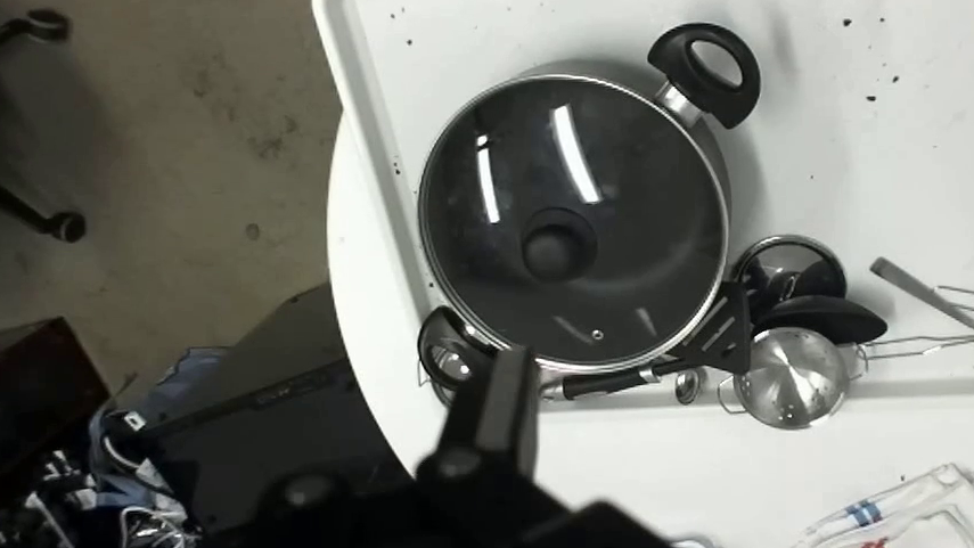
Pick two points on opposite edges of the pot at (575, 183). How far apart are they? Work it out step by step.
Physical size ~ 23.8 cm
Opposite edges: (429, 157), (728, 216)
Size in the image = sqrt((728 - 429)**2 + (216 - 157)**2) = 305 px
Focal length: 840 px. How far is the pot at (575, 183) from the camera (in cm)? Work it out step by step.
Depth = focal length * physical size / size in the image = 840 * 23.8 / 305 = 65.5 cm
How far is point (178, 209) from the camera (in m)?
1.733
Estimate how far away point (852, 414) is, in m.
0.799
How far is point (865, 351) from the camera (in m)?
0.761
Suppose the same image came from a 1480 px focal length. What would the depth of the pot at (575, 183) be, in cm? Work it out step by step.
Depth = focal length * physical size / size in the image = 1480 * 23.8 / 305 = 115.5 cm
